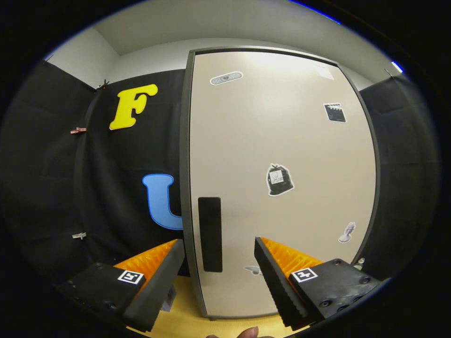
Query: distance from camera to the surface at (130, 100)?
Result: approximately 78.4 cm
Query: Could you tell me how far apart the surface at (134, 217) and the surface at (160, 126) really are?
Result: approximately 58.9 cm
Query: Where along the depth axis is the surface at (101, 108), counting from the camera?
Result: approximately 77.2 cm
Query: What's the camera's distance to the surface at (127, 96)?
Result: approximately 78.7 cm
Query: How far is the surface at (160, 126) from me, looking through this camera?
Result: approximately 76.4 cm
Query: how far away is the surface at (102, 222) from the surface at (164, 220)
Result: approximately 45.2 cm
